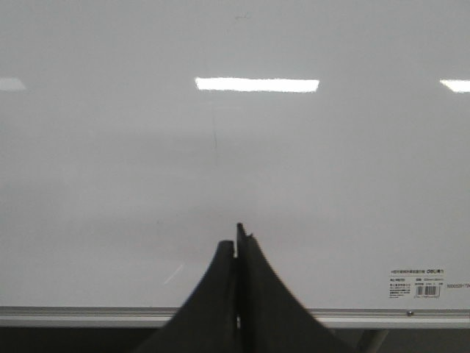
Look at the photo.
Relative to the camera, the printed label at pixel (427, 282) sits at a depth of 33.5 cm.
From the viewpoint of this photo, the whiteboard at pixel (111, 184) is 30.7 cm away.
